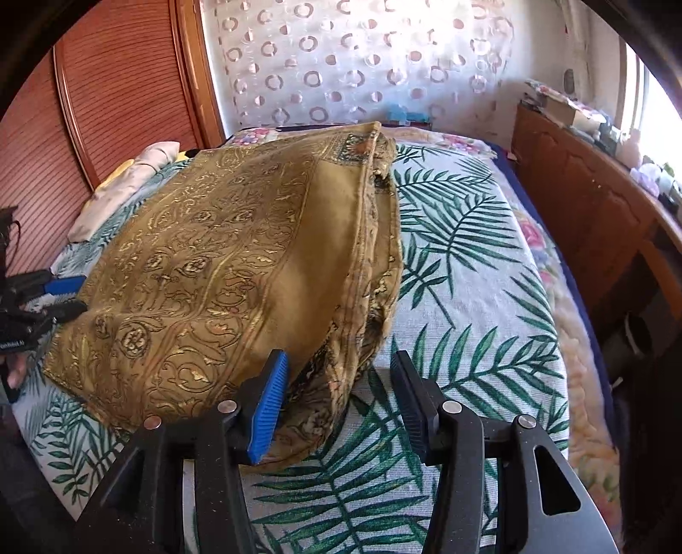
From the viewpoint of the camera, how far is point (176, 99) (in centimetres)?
85.2

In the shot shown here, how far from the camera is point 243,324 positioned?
0.12 metres

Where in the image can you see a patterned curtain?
(362, 64)

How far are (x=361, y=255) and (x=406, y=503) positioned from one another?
0.12 m

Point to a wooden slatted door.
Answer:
[106,93]

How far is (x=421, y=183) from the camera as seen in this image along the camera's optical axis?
26.6 centimetres

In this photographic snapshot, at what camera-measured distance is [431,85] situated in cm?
135.9

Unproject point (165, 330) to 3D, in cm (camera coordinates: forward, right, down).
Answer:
(12.3, -9.8, 2.3)

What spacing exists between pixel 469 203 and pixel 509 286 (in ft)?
0.37

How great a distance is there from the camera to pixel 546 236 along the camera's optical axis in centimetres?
60.9

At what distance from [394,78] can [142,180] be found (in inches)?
72.55

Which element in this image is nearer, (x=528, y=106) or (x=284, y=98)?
(x=528, y=106)

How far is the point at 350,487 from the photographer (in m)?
0.10

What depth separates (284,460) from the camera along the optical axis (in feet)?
0.31

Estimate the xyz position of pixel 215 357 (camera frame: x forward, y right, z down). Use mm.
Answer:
(113, -59, 32)

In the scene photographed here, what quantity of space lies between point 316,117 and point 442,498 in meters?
2.23

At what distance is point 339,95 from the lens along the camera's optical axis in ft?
5.18

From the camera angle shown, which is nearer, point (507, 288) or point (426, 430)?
point (426, 430)

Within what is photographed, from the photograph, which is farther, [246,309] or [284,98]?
[284,98]
